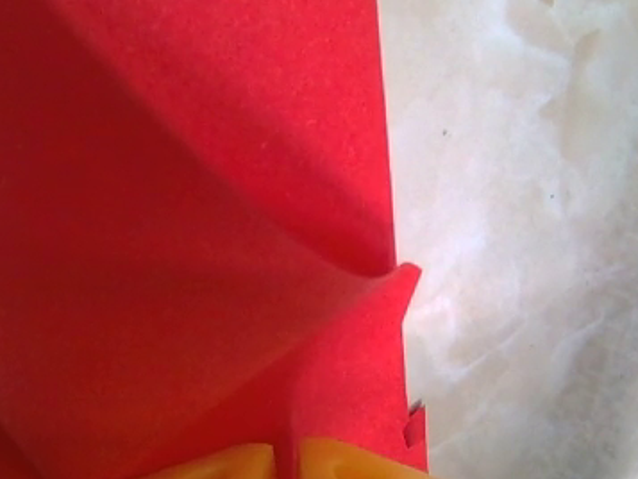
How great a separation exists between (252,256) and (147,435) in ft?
0.074

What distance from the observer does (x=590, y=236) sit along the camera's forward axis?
14.5 centimetres

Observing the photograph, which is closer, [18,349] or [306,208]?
[18,349]

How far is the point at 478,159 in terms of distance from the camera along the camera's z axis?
4.24 inches

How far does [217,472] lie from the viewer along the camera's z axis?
0.079 m

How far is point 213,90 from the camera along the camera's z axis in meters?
0.069

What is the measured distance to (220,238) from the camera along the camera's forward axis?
0.075 meters

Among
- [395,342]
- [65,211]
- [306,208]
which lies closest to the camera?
[65,211]

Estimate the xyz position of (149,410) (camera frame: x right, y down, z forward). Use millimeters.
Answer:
(-18, 18, 75)

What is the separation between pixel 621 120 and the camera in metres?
0.139

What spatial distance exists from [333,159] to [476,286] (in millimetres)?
46

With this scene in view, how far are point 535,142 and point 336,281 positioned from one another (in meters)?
0.049

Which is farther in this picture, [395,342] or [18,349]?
[395,342]

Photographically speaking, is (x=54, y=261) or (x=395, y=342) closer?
(x=54, y=261)

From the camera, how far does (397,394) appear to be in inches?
4.29

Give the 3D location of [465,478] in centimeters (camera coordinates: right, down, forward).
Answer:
(2.8, 4.6, 13.8)

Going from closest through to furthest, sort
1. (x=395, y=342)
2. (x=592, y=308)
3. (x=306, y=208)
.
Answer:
(x=306, y=208) < (x=395, y=342) < (x=592, y=308)

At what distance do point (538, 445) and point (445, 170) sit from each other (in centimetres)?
8.4

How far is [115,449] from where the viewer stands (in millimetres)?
74

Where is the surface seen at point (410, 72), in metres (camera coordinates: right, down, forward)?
(0.012, -0.022, 0.091)

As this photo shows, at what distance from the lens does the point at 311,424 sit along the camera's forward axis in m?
0.096

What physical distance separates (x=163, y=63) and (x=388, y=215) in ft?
0.136
